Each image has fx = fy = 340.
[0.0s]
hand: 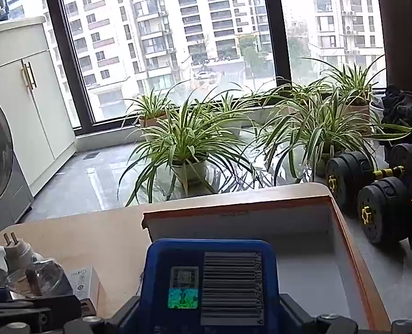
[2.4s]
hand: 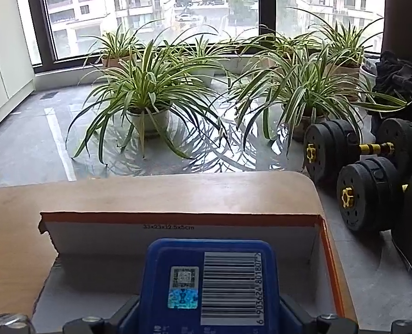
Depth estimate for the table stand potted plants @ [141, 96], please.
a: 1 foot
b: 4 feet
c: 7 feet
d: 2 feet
b
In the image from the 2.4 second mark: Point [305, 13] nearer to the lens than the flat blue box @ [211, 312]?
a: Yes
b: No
b
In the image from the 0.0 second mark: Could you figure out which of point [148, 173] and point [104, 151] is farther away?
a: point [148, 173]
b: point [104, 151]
b
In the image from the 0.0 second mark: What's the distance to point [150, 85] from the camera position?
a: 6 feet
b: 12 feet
a
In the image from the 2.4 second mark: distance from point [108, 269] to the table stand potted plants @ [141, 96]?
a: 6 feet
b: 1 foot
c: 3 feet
c
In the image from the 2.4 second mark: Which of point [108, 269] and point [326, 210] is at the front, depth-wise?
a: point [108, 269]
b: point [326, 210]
a
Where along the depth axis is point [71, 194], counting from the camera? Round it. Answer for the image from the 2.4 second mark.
1 foot
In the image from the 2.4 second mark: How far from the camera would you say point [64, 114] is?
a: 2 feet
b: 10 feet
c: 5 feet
c
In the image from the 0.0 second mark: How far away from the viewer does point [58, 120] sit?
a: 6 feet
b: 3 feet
a
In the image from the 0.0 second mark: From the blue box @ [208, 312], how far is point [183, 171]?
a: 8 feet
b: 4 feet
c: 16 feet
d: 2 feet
b
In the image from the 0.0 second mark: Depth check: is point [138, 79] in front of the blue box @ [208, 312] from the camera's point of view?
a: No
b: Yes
a
